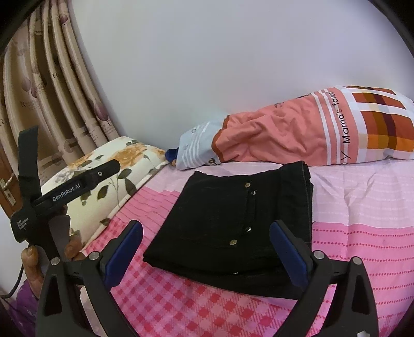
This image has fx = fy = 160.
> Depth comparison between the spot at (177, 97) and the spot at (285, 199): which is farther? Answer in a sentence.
That would be the spot at (177, 97).
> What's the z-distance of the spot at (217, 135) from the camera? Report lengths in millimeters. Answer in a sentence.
I'd say 415 millimetres.
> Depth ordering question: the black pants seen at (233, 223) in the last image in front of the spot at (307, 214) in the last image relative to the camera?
No.
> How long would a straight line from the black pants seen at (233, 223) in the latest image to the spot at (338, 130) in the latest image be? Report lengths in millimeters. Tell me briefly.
Around 264 millimetres.
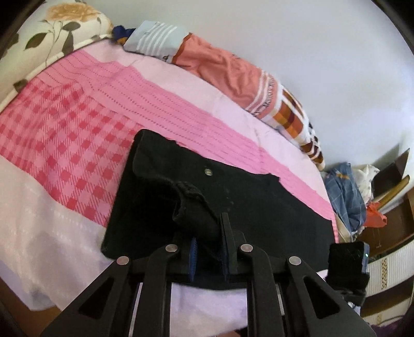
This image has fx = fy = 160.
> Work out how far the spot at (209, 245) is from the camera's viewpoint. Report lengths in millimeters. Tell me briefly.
94 millimetres.
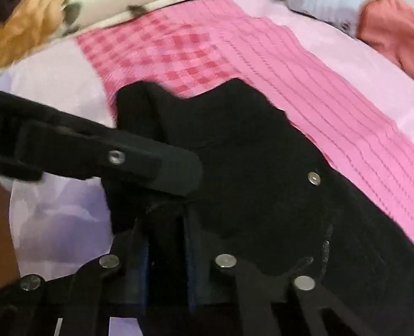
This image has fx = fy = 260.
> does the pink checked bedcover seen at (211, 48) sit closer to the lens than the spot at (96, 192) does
No.
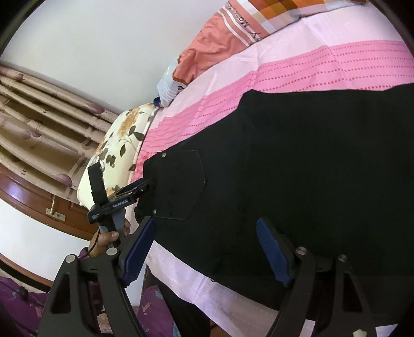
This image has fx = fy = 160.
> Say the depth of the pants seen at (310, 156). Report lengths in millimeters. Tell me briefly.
Maybe 113 millimetres.
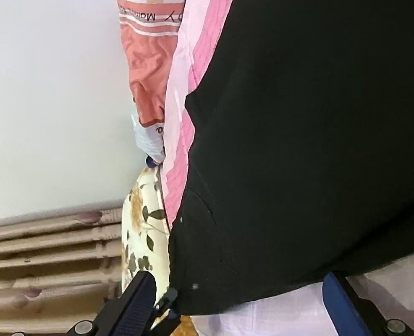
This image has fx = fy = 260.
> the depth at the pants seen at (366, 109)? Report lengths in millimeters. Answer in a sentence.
I'd estimate 85 millimetres.
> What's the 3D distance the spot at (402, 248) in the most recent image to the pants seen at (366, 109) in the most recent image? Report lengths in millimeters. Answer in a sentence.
That's roughly 55 millimetres.
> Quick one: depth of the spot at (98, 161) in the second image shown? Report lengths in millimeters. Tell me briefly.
Looks like 165 millimetres.
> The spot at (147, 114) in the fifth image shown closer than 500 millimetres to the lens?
No.
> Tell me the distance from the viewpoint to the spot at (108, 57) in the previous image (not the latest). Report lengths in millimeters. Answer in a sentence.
The camera is 519 millimetres from the spot at (108, 57) in the previous image (not the latest).
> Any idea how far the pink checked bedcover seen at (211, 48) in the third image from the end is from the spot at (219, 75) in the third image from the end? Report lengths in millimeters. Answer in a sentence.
They're about 58 millimetres apart.
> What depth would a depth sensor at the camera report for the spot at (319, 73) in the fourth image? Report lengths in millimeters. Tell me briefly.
About 136 millimetres.
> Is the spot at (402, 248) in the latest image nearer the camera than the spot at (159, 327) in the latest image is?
Yes.
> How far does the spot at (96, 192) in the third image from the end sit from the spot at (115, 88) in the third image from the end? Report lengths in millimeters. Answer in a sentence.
It comes to 128 millimetres.
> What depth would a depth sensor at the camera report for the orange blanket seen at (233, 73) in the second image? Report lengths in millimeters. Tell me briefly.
Looks like 399 millimetres.
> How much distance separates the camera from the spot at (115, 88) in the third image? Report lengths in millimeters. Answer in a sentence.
It's roughly 269 millimetres from the lens.
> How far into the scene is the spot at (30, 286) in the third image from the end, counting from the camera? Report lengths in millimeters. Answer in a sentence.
The camera is 59 millimetres from the spot at (30, 286) in the third image from the end.
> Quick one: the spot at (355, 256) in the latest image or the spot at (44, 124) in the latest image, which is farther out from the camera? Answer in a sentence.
The spot at (44, 124) in the latest image is more distant.
